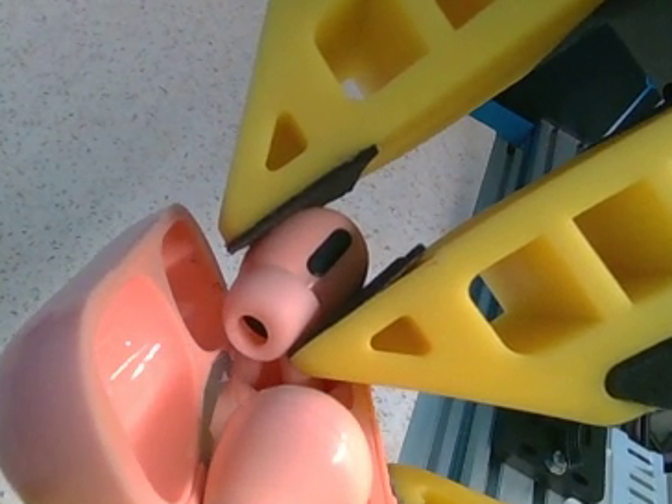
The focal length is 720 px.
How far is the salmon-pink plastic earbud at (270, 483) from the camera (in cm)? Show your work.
Physical span ≈ 1.4 cm
Opposite edges: (209, 471), (365, 503)
Apparent span = √((365 − 209)² + (503 − 471)²) = 159 px
Distance = focal length × physical span ÷ apparent span = 720 × 1.4 ÷ 159 = 6.3 cm
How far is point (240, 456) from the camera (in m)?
0.06
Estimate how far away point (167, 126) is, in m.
0.51
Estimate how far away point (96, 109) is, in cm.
49.0
